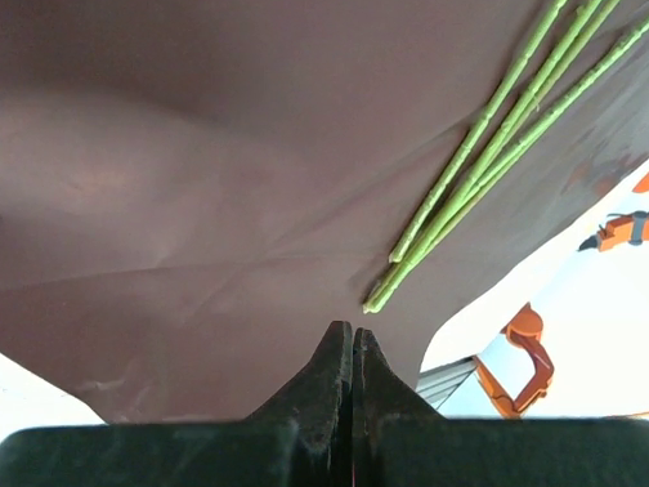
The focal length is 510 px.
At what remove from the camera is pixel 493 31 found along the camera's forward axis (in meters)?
0.20

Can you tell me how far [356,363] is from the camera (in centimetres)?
10.7

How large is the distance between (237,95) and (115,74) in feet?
0.11

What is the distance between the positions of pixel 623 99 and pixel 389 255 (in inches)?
8.93

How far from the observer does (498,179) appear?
1.012 feet

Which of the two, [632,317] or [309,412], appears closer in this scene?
[309,412]

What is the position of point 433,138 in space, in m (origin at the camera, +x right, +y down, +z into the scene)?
(0.048, -0.046, 0.225)

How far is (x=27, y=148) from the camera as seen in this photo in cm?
11.7

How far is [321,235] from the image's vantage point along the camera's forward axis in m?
0.22

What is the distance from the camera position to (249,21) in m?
0.13

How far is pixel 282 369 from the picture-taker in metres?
0.29

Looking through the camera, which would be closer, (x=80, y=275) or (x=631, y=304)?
(x=80, y=275)

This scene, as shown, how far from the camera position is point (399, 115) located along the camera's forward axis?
0.646 ft

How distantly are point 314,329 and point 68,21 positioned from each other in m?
0.21

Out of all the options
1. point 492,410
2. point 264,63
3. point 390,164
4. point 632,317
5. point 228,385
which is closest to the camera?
point 264,63

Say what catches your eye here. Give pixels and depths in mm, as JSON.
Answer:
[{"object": "paper", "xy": [173, 153], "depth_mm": 142}, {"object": "flowers", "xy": [417, 244], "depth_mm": 283}]

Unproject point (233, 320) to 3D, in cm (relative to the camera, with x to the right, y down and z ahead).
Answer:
(-4.0, 3.4, 22.1)

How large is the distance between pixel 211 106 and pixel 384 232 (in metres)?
0.14
